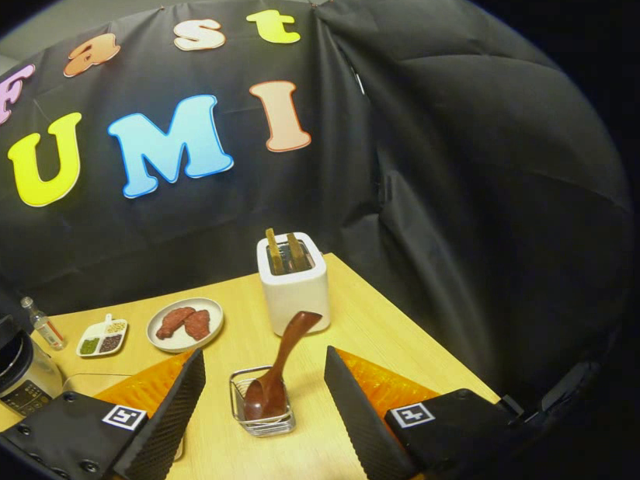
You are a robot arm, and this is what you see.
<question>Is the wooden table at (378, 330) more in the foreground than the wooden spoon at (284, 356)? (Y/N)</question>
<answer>N</answer>
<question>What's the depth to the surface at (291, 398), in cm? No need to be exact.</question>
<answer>33 cm</answer>
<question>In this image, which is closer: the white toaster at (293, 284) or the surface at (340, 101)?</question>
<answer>the white toaster at (293, 284)</answer>
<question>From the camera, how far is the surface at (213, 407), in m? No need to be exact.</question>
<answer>0.30 m</answer>
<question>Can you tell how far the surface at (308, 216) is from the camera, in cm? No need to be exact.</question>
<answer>92 cm</answer>
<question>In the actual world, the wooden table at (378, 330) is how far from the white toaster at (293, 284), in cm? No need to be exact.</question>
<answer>22 cm</answer>
